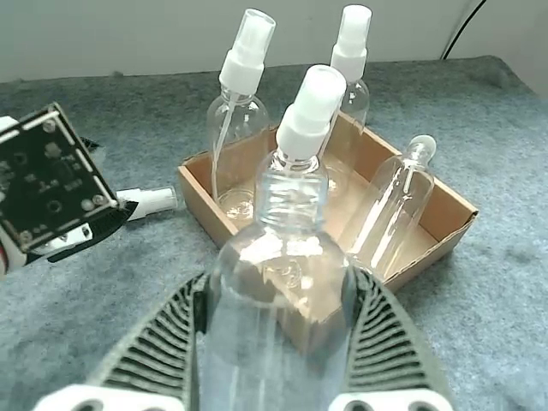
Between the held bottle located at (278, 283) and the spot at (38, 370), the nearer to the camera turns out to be the held bottle located at (278, 283).
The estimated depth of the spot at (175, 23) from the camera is 41.7 cm.
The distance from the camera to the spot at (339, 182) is 32.6 cm.
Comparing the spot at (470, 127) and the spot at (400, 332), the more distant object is the spot at (470, 127).
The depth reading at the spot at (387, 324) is 9.9 cm.
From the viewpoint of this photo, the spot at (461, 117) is 43.2 cm away.
